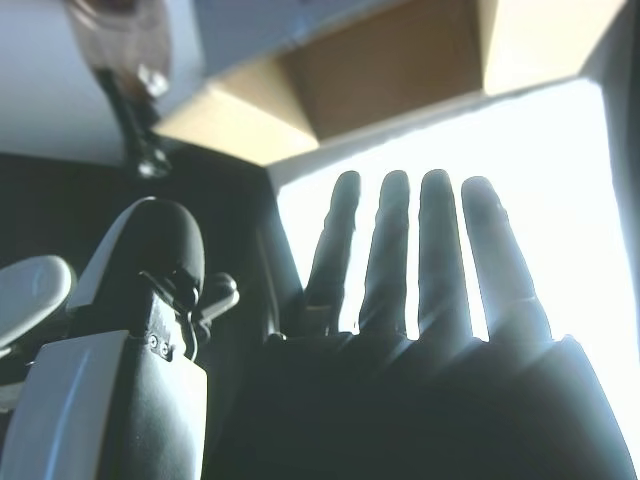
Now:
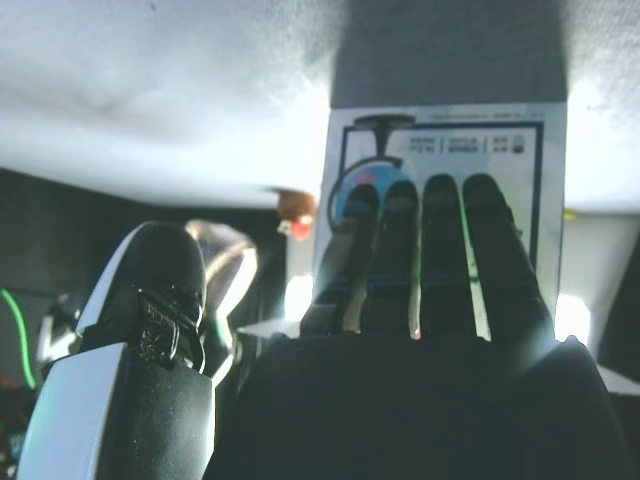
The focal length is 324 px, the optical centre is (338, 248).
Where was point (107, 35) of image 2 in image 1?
out of view
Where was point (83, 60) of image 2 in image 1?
out of view
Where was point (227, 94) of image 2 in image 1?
out of view
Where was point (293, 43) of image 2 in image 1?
out of view
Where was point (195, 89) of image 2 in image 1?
out of view
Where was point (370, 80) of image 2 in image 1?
out of view
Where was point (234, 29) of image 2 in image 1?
out of view
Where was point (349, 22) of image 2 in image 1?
out of view
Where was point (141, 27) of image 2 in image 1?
out of view
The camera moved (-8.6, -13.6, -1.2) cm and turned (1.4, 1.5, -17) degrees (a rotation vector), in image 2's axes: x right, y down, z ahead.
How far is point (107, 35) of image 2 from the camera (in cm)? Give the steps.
Match in image 1: out of view, so can't triangulate
Depth by eye ≈ 17.6 cm
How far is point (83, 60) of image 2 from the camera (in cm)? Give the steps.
Match in image 1: out of view, so can't triangulate
Depth by eye ≈ 20.2 cm
